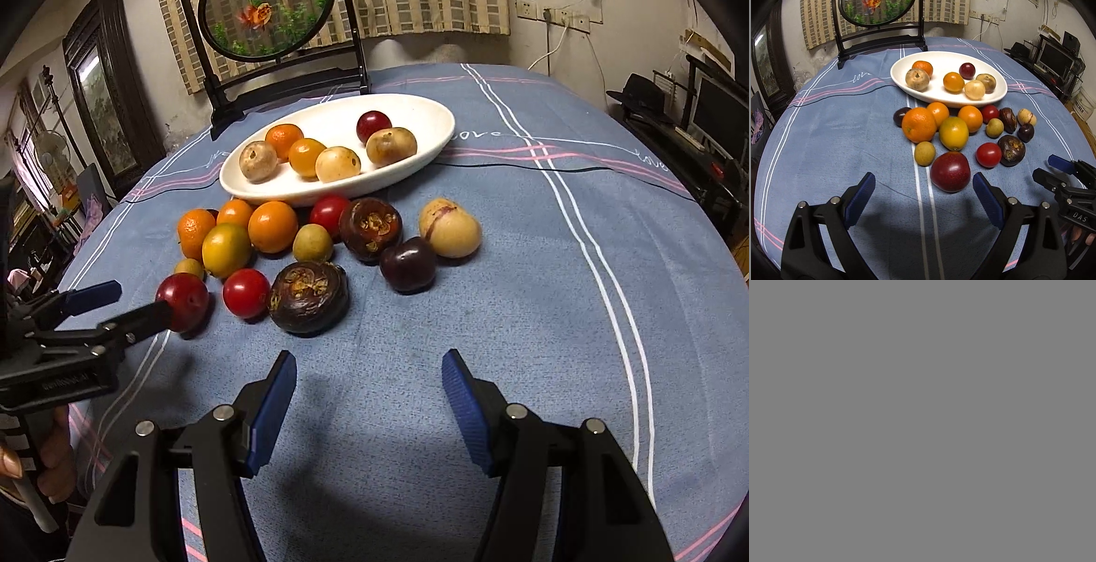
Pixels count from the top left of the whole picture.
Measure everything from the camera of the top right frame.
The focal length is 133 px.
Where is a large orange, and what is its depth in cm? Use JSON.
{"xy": [919, 125], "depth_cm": 15.0}
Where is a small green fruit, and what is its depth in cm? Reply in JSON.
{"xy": [924, 153], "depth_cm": 14.4}
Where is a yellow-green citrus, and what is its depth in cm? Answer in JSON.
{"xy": [953, 133], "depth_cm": 14.8}
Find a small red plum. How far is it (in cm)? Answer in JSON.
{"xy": [967, 70], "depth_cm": 25.6}
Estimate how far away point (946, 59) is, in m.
0.327
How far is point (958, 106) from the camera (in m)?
0.188
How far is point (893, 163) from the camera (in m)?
0.157
